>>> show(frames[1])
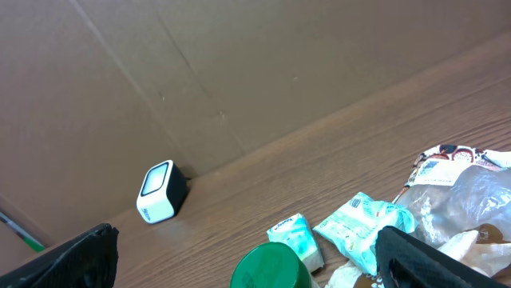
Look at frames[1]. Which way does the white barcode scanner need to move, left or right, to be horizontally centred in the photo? Right
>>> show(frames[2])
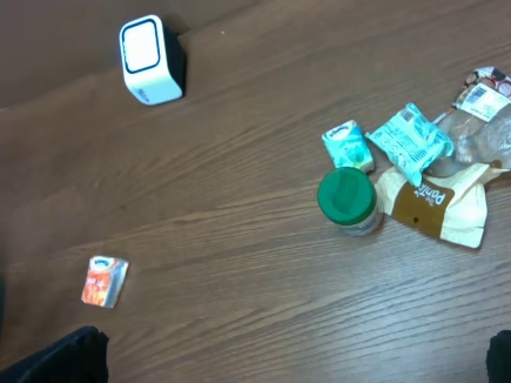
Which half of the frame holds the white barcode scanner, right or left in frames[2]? Left
